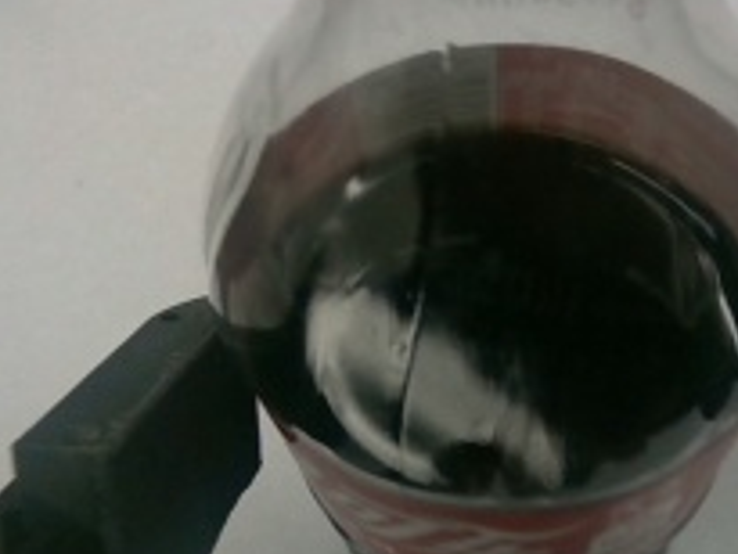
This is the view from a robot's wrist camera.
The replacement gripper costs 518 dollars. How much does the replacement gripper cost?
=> The replacement gripper costs 518 dollars.
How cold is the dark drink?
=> Can't tell from the photo.
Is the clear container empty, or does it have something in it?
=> It has dark liquid in it.
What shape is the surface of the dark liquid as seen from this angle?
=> It looks like a rounded oval.
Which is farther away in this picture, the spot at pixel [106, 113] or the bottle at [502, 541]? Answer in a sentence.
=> Of the spot at pixel [106, 113] and the bottle at [502, 541], the more distant from the viewpoint is the spot at pixel [106, 113].
